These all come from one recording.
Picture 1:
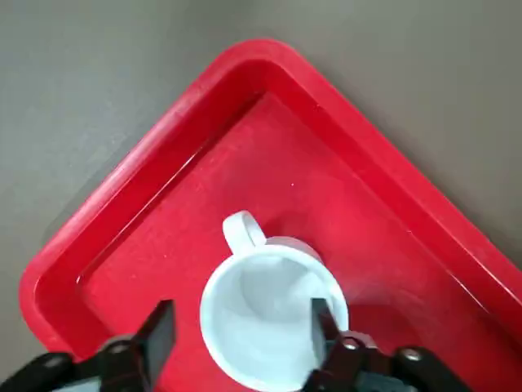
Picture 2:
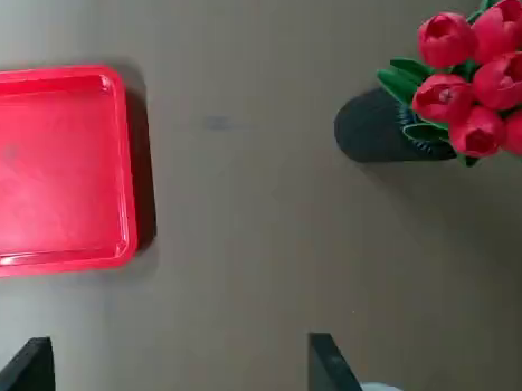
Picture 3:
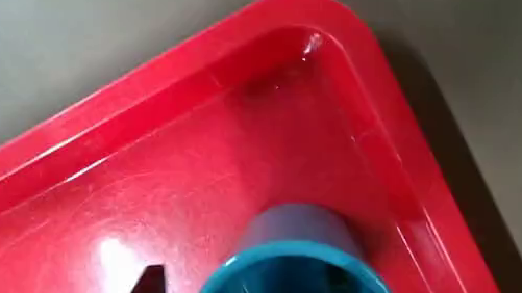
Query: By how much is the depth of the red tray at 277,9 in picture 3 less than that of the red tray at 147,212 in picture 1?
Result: 3.0 inches.
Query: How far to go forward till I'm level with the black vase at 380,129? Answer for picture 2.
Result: 12.3 inches.
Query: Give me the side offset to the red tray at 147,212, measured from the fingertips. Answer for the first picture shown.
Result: Left by 3.1 inches.
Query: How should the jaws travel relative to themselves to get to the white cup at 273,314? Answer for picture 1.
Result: Right by 0.6 inches, then down by 1.0 inches, then forward by 1.6 inches.
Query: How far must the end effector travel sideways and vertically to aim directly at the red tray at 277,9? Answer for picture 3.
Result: Right by 0.5 inches, then up by 4.1 inches.
